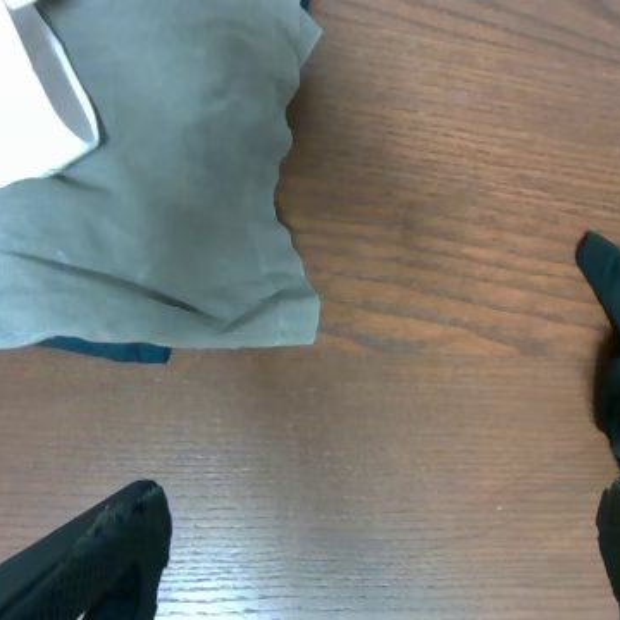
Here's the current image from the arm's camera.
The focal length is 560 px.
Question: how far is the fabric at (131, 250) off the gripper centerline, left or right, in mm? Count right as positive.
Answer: -94

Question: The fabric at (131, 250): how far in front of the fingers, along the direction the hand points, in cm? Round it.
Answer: 12

